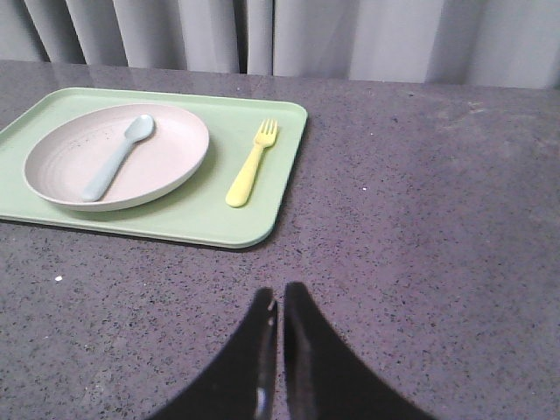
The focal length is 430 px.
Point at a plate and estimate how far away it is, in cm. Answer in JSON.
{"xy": [66, 157], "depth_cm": 50.2}
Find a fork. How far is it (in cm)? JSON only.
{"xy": [265, 137], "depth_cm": 52.7}
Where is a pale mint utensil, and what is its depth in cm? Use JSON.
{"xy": [143, 126], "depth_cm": 54.0}
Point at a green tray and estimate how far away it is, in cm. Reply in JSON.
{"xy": [193, 214], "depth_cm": 43.2}
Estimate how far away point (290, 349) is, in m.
0.088
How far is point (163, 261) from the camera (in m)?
0.390
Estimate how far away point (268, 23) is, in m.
0.634
